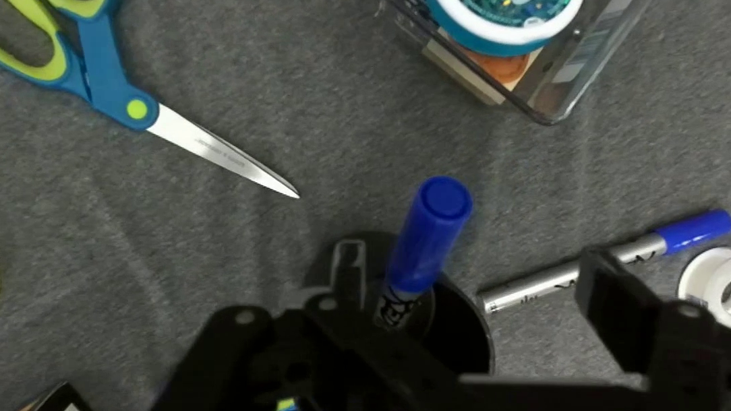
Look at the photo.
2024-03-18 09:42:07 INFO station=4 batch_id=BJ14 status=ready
Prompt: What distance is the similar marker at (542,283) from the camera at? No need to be exact. Tell me briefly.
Response: Roughly 30 cm.

Prompt: Would you say the spot at pixel (497,74) sits under 60 cm away from the camera? (yes/no)
Response: Yes

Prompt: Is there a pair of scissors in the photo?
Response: Yes, there is.

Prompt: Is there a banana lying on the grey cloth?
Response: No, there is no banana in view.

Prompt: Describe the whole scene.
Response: A grey cloth surface holds blue and green scissors, a clear container with a round white-and-teal item on it, and a silver marker with a blue cap lying by a white ring-shaped object. Another blue-capped marker stands in a dark round cup near the bottom. Black gripper parts reach in from the lower edge.

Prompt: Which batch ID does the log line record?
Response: BJ14

